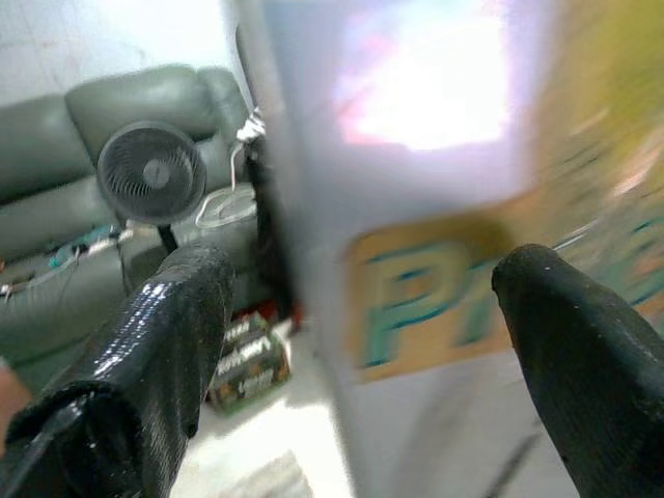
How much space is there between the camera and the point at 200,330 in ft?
0.257

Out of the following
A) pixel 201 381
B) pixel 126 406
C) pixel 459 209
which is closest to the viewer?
pixel 126 406

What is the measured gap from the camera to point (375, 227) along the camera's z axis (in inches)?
4.45

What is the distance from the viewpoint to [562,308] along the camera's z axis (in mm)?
74

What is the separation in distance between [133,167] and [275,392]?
635 mm

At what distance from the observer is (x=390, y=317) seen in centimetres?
12.6

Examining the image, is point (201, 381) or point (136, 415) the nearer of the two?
point (136, 415)

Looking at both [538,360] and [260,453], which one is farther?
[260,453]

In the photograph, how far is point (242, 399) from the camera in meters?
1.024

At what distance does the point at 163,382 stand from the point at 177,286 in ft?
0.055

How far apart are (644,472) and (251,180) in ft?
3.183

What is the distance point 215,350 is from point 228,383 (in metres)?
0.984

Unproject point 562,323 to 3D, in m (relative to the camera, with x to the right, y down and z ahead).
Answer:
(0.041, 0.014, 0.074)

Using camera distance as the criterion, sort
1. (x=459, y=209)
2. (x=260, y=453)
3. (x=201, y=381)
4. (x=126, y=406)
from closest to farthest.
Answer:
1. (x=126, y=406)
2. (x=201, y=381)
3. (x=459, y=209)
4. (x=260, y=453)

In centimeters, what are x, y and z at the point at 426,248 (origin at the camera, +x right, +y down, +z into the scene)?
(2.7, 0.1, 11.7)

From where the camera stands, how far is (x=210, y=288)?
3.26 inches

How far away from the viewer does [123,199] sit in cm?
89.3

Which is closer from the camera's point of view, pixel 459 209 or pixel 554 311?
pixel 554 311

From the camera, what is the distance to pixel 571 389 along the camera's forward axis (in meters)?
0.071

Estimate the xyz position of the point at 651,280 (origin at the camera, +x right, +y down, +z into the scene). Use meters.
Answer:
(0.092, 0.011, 0.118)

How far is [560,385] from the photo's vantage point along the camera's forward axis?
7.4 cm

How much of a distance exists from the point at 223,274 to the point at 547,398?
0.233 ft
